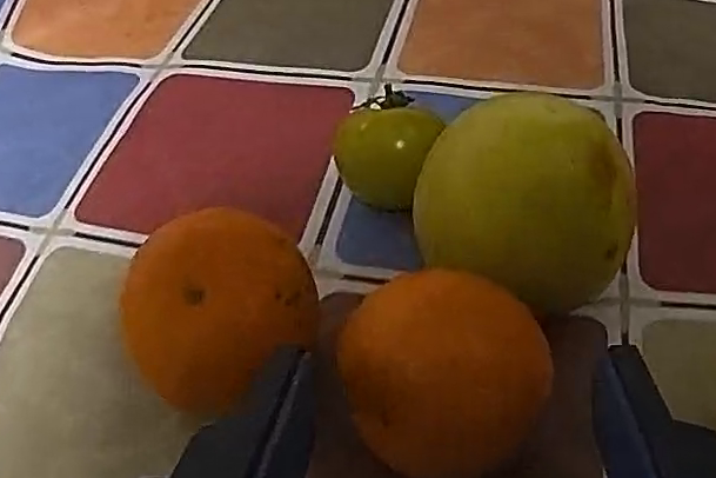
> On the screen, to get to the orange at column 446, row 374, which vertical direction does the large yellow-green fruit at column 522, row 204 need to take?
Down.
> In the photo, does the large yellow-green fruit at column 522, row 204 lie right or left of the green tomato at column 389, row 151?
Right.
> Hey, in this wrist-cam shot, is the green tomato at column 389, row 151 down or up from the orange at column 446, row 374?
Up.
